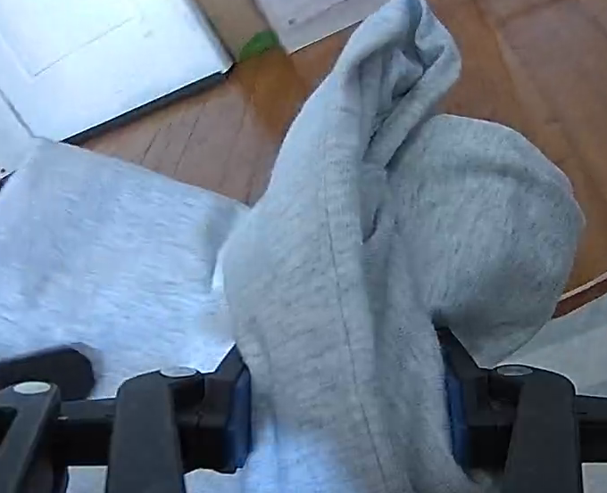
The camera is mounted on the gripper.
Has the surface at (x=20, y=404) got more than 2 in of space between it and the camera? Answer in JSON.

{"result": true}

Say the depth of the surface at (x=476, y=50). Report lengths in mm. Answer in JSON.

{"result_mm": 1001}

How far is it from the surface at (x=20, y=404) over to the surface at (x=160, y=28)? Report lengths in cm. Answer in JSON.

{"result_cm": 152.8}

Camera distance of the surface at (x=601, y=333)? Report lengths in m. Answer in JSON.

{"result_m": 0.493}

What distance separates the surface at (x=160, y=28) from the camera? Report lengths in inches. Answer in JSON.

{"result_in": 58.7}

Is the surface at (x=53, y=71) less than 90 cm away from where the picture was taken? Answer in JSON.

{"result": false}

